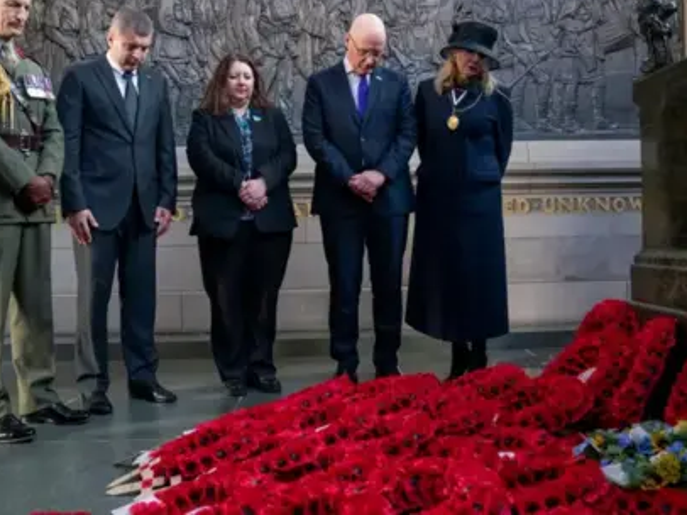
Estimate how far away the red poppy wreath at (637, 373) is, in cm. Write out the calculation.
Edge pixels: (660, 316), (610, 427)
True span ≈ 37.2 cm
Apparent span = √((660 - 610)² + (427 - 316)²) = 122 px
Focal length ≈ 900 px
Distance from the camera = focal length × true span / apparent span = 900 × 37.2 / 122 = 274.4 cm
